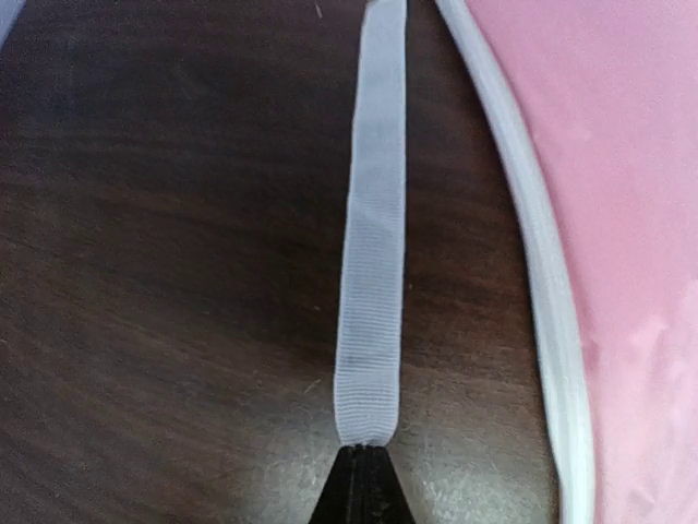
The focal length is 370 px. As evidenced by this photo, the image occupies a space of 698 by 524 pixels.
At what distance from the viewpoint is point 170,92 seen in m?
0.14

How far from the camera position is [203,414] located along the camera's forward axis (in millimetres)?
142

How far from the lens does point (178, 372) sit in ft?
0.47

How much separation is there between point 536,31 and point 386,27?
2.97 inches

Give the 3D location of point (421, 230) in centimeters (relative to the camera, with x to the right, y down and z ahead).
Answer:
(2.5, -1.7, 14.3)

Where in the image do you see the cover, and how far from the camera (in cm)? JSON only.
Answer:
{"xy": [611, 164], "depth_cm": 13.6}

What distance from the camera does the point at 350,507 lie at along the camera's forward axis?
66 millimetres

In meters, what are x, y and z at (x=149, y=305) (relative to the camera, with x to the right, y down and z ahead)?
(-0.091, 0.014, 0.142)

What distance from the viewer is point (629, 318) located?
0.14 m

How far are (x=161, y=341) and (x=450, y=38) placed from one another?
0.19 m

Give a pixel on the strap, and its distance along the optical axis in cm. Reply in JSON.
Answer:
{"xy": [371, 251], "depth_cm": 14.3}

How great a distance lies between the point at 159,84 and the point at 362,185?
0.363 ft

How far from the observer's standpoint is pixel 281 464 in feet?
0.47

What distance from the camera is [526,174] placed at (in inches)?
5.34

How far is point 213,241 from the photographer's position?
142 mm

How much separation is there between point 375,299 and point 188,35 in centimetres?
15.6
